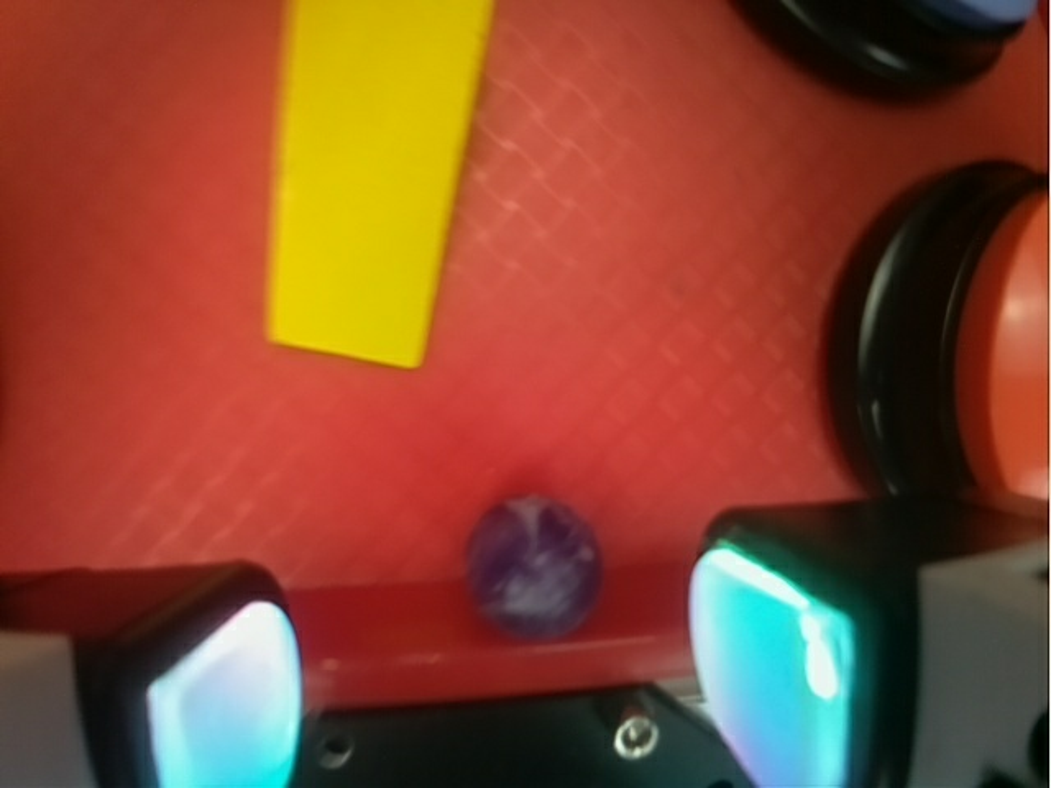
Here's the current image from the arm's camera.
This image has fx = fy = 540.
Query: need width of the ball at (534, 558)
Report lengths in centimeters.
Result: About 2.3 centimeters.
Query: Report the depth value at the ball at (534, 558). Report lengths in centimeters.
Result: About 9.1 centimeters.
